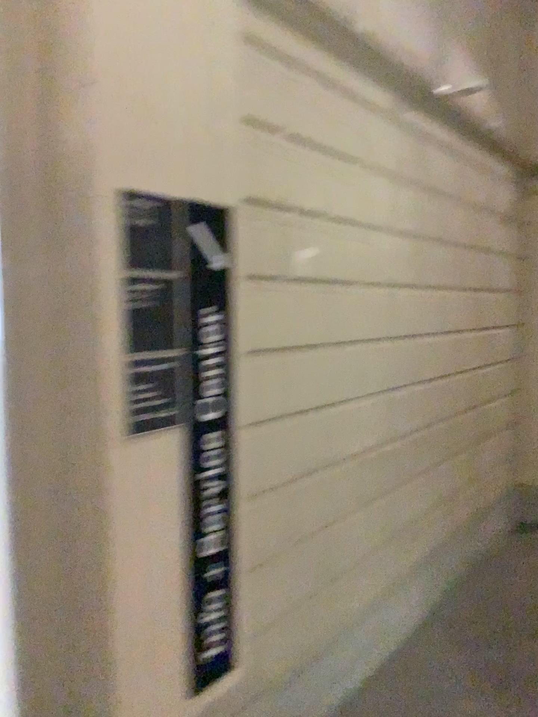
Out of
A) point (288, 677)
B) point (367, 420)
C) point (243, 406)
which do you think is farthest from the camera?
point (367, 420)

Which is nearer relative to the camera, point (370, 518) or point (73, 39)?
point (73, 39)

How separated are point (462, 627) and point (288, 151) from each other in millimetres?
2901

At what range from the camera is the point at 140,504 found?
1.62 m

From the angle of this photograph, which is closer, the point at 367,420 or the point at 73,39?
the point at 73,39

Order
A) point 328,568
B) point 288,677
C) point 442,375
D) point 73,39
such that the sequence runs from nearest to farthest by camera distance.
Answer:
point 73,39
point 288,677
point 328,568
point 442,375

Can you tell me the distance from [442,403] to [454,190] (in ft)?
4.30

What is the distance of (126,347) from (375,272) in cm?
169

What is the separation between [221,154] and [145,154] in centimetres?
30

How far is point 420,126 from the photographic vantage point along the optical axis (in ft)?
10.6

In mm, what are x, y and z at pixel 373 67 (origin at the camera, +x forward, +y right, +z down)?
(2785, 478, -1349)

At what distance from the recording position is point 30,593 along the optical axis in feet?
5.07

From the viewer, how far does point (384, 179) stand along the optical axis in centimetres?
298

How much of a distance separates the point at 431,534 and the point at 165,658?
2.41m

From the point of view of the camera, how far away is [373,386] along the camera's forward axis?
9.76 feet

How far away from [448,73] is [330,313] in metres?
1.71

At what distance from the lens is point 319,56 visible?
2.47 meters

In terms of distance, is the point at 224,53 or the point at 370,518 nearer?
the point at 224,53

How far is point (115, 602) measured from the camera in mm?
1583

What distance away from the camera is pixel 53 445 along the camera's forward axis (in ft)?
5.26

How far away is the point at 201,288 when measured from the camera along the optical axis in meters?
1.76

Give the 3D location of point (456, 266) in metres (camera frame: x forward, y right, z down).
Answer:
(3.76, 1.17, -0.57)

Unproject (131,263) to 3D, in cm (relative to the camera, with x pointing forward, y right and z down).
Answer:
(156, -36, -24)
